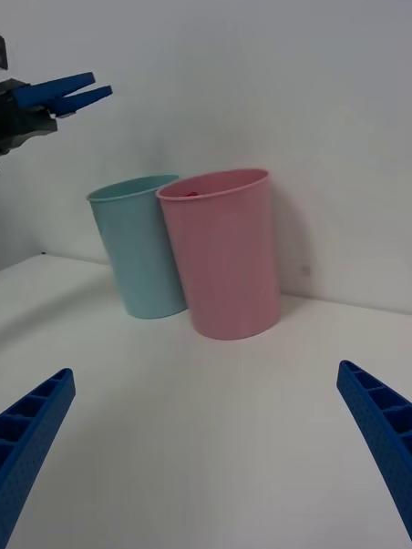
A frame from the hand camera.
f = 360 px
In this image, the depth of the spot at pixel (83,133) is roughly 0.77 meters.
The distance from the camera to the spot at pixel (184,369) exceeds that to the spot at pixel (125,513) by 0.17 meters.
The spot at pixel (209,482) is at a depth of 0.34 meters.
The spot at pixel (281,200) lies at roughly 0.56 meters from the camera.
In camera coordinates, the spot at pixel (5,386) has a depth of 0.53 meters.
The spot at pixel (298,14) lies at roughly 0.43 meters from the camera.
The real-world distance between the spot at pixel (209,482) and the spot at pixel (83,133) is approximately 0.72 meters.
